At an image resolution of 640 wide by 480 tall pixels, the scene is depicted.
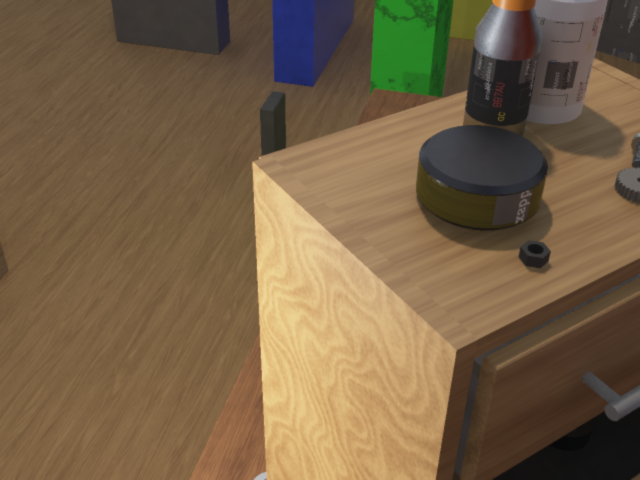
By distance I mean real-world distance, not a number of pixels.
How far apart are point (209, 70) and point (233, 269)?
1440 millimetres

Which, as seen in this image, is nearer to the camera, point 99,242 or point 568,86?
point 568,86

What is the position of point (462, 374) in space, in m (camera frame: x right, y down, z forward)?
(0.081, 0.076, 0.461)

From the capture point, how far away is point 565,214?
54.6 cm

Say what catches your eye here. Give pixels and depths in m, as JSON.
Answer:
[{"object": "can", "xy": [481, 177], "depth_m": 0.517}]

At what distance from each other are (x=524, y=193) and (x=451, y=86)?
3205 mm

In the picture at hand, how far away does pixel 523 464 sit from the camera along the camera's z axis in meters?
0.70

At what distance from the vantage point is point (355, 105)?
136.49 inches

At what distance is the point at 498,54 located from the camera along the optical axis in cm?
57.8

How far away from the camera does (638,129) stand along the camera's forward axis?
0.64m

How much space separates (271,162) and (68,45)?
362.7cm

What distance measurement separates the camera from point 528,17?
22.42 inches

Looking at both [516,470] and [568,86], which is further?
[516,470]

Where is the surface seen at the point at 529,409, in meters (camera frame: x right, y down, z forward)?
(0.131, 0.106, 0.508)

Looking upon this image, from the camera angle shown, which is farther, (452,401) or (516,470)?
(516,470)

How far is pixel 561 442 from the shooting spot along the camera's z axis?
2.328 ft

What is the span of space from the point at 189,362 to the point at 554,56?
1807 mm

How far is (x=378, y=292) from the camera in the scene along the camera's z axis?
49.6 cm
